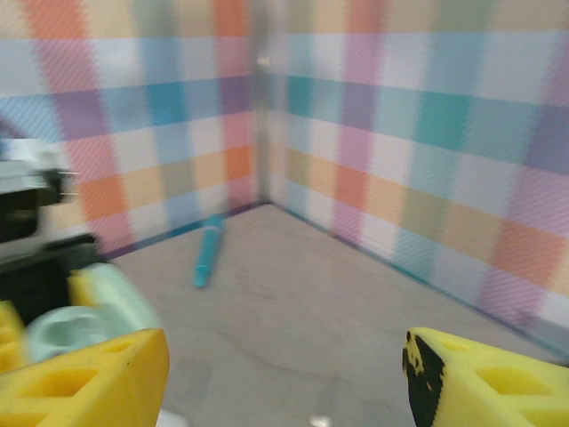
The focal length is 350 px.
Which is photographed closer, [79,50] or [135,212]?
[79,50]

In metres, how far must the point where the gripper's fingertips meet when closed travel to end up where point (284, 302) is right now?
0.544

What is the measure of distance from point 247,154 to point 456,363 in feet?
3.028

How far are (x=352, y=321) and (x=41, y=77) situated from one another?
682 mm

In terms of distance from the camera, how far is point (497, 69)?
1.636ft

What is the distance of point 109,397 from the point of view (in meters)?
0.064

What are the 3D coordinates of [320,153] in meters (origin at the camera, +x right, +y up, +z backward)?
(0.094, 0.144, -0.822)

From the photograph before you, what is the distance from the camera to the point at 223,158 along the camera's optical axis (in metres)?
0.915

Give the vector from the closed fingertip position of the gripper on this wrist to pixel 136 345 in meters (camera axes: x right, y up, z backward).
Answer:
(-0.034, 0.005, 0.014)

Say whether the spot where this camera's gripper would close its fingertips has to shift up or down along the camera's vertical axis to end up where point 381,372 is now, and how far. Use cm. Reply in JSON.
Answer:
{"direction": "down", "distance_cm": 18.8}

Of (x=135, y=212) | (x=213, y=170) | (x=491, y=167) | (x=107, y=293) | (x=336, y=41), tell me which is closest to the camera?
(x=107, y=293)

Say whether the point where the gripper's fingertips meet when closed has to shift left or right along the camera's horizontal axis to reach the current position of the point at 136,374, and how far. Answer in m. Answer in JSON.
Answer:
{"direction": "left", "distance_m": 0.033}

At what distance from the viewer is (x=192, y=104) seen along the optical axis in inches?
31.71

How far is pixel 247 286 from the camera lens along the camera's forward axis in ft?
2.174

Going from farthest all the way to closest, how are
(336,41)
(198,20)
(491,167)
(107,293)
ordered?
(198,20) > (336,41) > (491,167) > (107,293)

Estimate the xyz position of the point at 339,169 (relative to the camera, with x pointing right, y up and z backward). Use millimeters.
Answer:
(133, 102, -790)

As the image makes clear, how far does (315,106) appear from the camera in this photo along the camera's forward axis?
792mm

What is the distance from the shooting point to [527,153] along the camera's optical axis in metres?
0.499

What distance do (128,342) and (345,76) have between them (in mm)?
717

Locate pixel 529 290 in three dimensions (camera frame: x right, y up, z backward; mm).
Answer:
(396, -120, -550)

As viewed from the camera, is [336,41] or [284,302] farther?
[336,41]

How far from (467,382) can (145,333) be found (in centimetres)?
7.1

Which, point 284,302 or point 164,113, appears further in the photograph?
point 164,113

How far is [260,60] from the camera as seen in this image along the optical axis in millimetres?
861

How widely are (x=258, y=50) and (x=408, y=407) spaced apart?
2.615 ft

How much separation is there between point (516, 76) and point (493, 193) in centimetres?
17.4

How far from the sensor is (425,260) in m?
0.680
